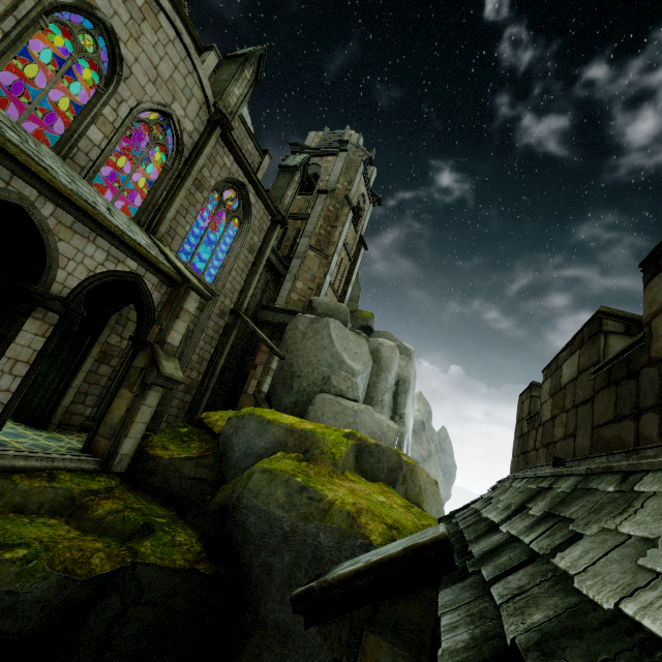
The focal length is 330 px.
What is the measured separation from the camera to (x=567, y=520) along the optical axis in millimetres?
2455

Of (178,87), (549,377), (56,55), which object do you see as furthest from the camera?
(56,55)

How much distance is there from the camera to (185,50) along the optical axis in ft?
40.7

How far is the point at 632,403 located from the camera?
2.97 m

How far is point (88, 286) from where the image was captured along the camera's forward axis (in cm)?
802

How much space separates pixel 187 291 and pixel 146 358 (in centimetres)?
233

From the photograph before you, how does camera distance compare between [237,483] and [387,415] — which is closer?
[237,483]

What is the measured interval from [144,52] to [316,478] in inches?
566

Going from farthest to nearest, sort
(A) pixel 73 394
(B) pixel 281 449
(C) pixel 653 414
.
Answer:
(A) pixel 73 394 → (B) pixel 281 449 → (C) pixel 653 414

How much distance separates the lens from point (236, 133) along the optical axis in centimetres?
1927

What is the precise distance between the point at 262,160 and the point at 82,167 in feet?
44.5

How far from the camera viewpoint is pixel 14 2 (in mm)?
7836

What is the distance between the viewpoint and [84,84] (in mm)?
19516

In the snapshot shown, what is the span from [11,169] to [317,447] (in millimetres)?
8693

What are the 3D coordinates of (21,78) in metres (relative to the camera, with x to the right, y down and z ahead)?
(-19.58, -15.99, 20.92)

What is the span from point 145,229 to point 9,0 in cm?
598

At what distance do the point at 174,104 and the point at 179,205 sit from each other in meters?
3.63

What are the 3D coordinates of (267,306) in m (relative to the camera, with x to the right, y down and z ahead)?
(-3.84, -1.47, 19.97)

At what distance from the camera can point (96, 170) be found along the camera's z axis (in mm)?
10359

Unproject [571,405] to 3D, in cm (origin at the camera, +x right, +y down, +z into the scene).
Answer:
(329, 103, 453)

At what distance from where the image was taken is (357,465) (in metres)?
9.33

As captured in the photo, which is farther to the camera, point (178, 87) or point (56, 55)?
point (56, 55)

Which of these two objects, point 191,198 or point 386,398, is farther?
point 386,398
